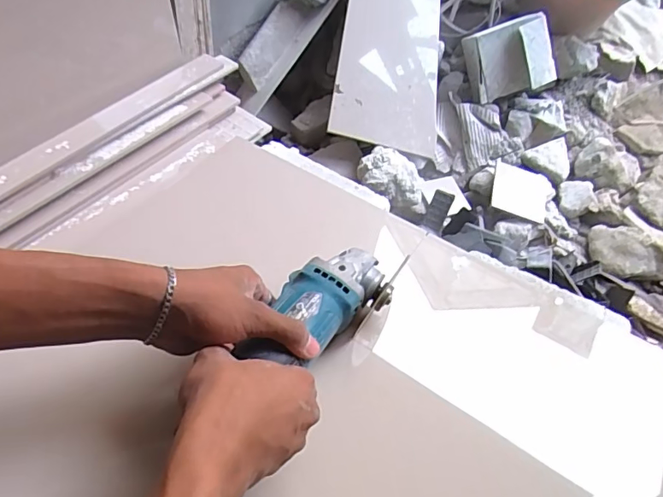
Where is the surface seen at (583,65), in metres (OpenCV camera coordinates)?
(0.460, -0.335, 0.893)

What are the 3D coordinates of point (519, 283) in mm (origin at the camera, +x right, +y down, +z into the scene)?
(222, 41, 579)

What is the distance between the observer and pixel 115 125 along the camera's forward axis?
64.2cm

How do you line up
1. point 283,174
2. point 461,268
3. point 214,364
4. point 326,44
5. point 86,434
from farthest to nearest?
point 326,44
point 283,174
point 461,268
point 86,434
point 214,364

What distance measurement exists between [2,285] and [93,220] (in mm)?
332

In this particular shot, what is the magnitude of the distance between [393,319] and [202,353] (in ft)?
0.971

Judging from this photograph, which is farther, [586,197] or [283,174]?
[586,197]

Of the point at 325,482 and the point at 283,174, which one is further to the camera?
the point at 283,174

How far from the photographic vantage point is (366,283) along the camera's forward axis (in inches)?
18.82

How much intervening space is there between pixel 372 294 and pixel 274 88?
0.503 m

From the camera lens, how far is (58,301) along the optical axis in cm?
32.9

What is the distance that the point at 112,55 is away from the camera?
4.158ft

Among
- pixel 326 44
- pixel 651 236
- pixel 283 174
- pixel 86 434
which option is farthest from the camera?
pixel 326 44

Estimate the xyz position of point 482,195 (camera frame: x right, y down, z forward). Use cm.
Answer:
(26.7, -9.3, 86.6)

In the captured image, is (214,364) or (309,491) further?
(309,491)

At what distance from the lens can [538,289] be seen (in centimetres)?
58.0

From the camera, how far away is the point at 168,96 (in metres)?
0.695

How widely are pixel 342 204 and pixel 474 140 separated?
368 mm

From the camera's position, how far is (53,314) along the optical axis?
0.331m

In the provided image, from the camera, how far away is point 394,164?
0.813 meters

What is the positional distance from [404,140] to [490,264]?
342 mm

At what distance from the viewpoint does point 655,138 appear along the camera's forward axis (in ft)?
2.974

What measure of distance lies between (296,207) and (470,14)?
1.840 ft
